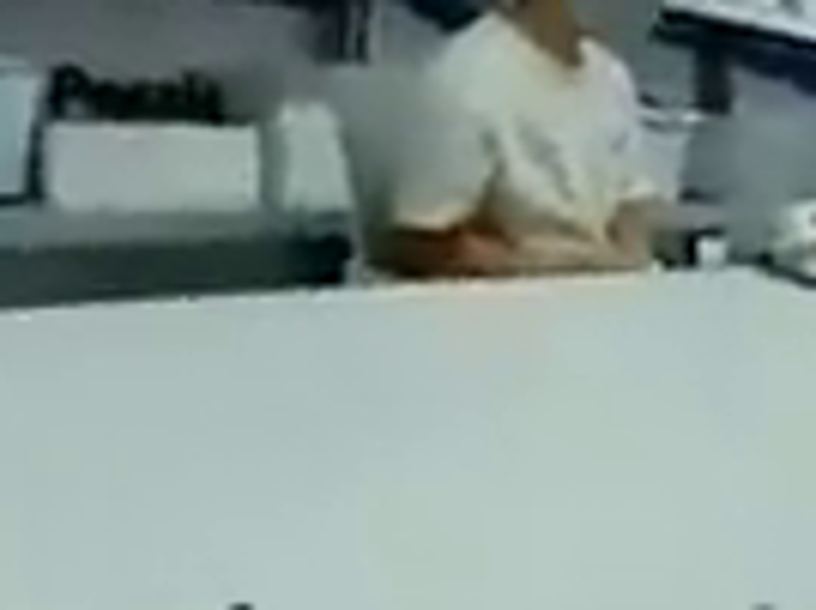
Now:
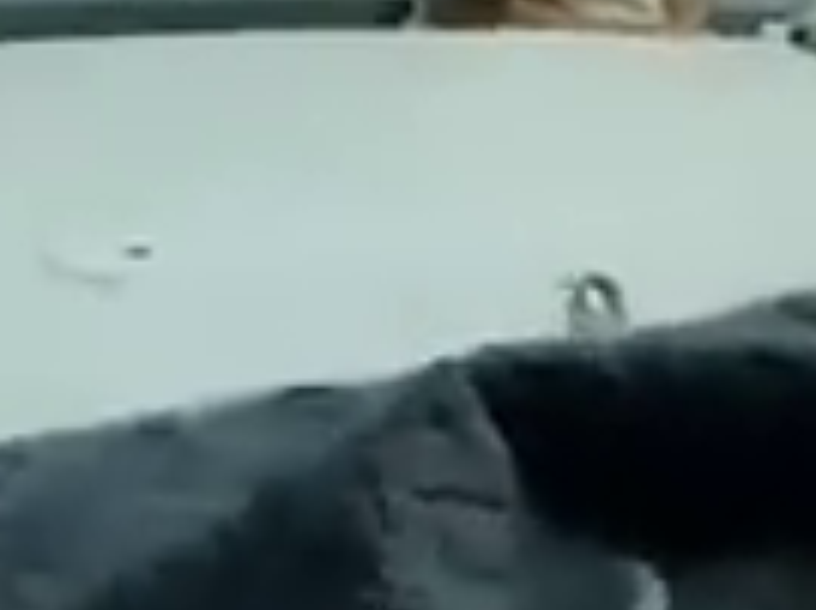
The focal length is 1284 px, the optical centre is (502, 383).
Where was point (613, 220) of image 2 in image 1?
[716, 530]
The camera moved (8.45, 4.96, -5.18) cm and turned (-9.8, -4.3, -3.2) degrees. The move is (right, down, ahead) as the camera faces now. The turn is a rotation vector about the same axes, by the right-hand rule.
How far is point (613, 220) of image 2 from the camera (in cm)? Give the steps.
Match in image 1: (716, 530)
Lens distortion: small
Without the rotation = (716, 530) rotated by (9.8, 4.3, 3.2) degrees = (813, 325)
Disparity in x = 813 − 613 = 200 px
Pixels from centre = 813 − 502 = 311 px
Depth = (focal length × move right − pixels from centre × move ahead) ÷ disparity = (1284 × 8.45 − 311 × (-5.18)) ÷ 200 = (10849.8 − (-1610.98)) ÷ 200 = 12460.78 ÷ 200 = 62.3 cm
